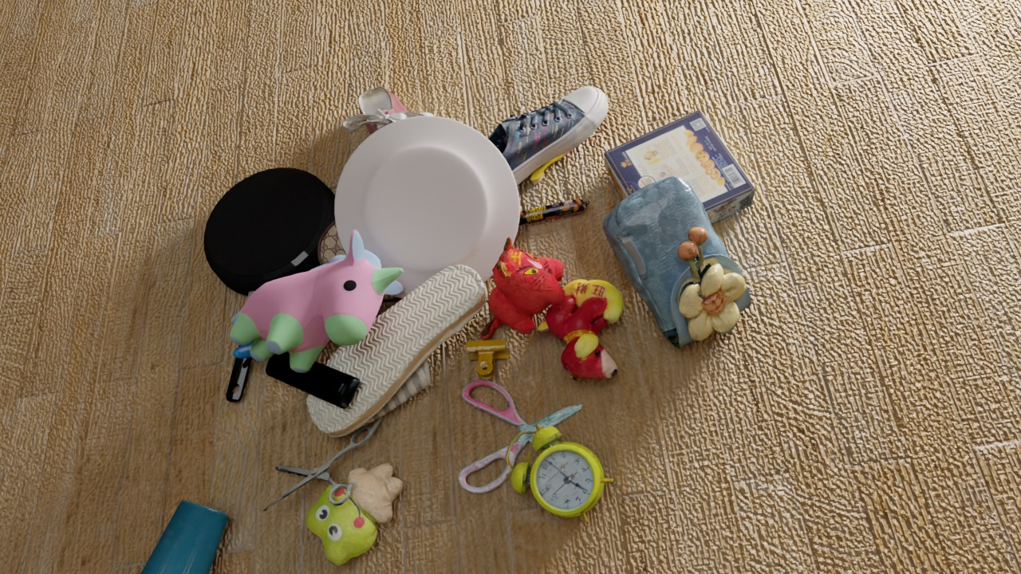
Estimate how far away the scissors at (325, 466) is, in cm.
87.9
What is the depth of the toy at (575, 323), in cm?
88.4
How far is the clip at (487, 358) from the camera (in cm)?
90.7
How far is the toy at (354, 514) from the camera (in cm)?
84.9
